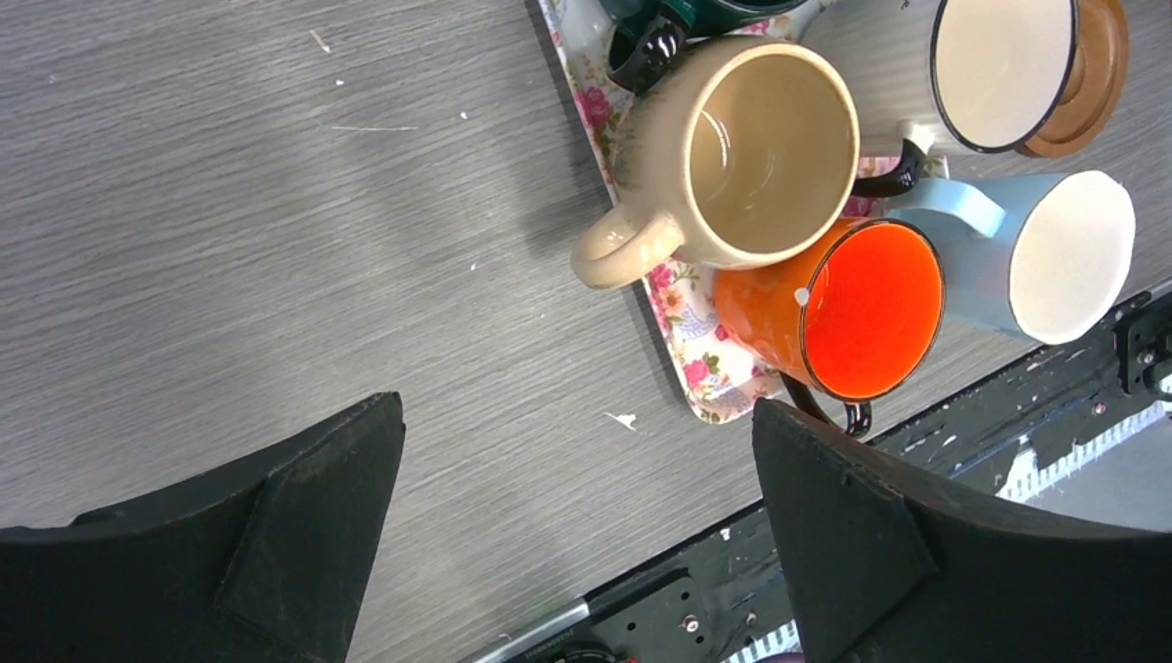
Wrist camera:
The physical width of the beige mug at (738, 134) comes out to 4 inches.
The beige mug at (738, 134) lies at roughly 12 inches from the camera.
